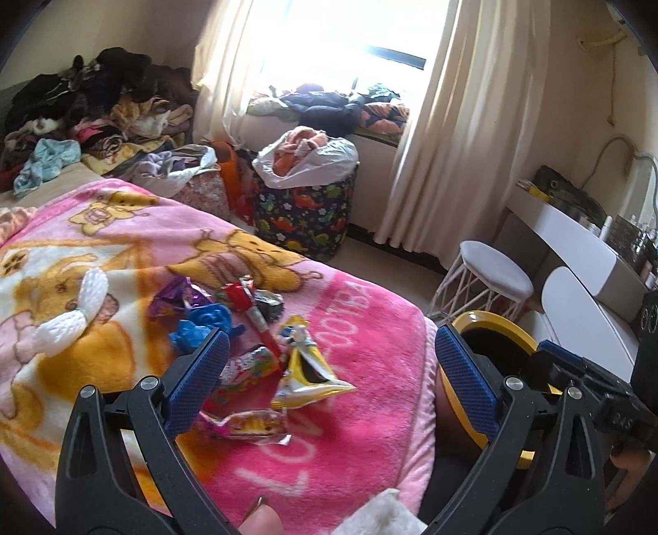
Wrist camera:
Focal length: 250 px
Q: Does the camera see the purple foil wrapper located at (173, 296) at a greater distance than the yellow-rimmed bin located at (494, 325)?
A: No
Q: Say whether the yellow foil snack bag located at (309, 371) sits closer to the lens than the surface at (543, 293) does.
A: Yes
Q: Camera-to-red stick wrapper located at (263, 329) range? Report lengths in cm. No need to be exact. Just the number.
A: 24
